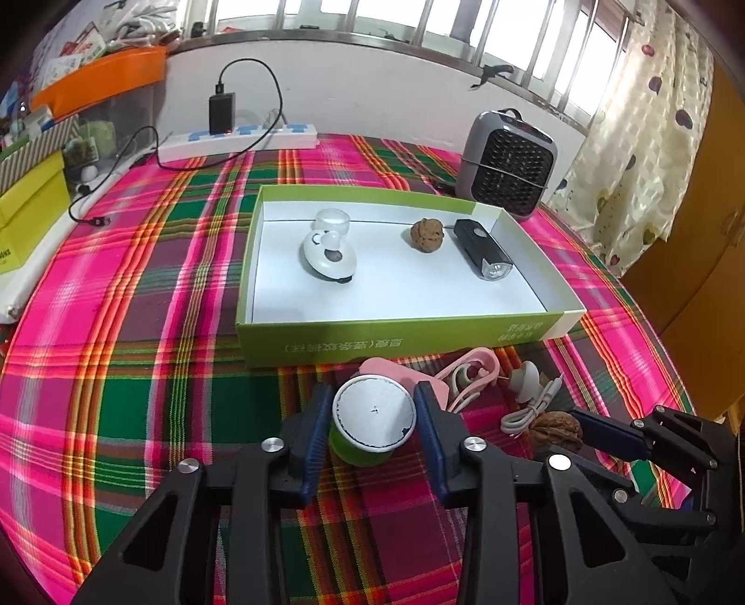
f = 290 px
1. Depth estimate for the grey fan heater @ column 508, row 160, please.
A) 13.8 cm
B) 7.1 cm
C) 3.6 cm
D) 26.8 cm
D
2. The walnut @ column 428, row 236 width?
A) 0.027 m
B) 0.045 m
A
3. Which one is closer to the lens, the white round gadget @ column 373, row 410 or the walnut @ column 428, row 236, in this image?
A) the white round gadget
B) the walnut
A
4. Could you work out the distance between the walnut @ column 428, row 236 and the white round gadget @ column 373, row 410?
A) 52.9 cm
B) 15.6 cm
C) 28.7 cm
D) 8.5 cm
B
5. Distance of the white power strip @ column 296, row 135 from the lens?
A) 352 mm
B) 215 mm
A
